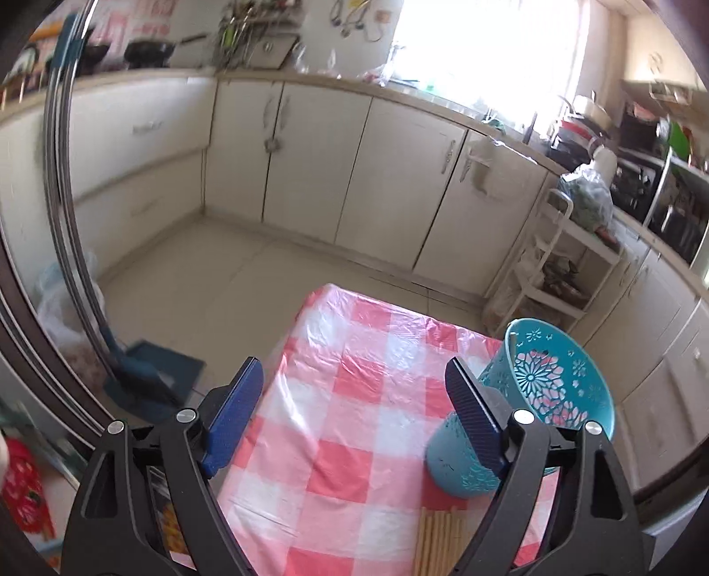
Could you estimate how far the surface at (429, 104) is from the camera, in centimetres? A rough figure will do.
80 centimetres

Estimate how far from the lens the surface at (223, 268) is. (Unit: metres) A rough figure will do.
1.03 metres

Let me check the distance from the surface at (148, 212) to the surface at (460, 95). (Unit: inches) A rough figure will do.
66 inches

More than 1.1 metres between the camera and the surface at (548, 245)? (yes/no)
no

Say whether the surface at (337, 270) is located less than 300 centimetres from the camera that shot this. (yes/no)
yes

